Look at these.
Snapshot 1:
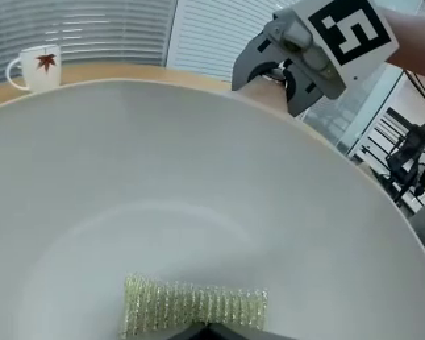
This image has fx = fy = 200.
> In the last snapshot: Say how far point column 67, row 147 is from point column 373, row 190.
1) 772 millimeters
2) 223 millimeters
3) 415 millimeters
2)
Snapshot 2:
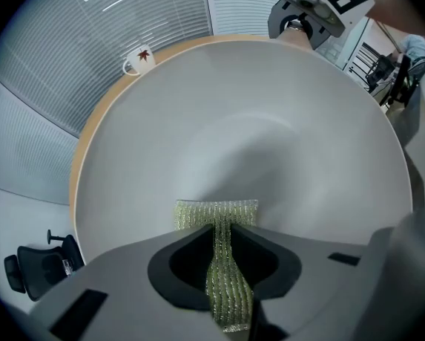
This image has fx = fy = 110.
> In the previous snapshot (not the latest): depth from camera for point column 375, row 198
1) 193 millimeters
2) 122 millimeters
2)
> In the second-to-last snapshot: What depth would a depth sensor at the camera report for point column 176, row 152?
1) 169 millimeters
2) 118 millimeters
1)
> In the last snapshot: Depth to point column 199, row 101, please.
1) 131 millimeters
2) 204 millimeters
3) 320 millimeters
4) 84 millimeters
1)
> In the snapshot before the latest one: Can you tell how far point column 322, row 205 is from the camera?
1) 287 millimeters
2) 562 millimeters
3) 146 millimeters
3)
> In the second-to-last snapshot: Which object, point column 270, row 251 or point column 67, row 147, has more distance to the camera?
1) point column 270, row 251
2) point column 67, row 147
1)
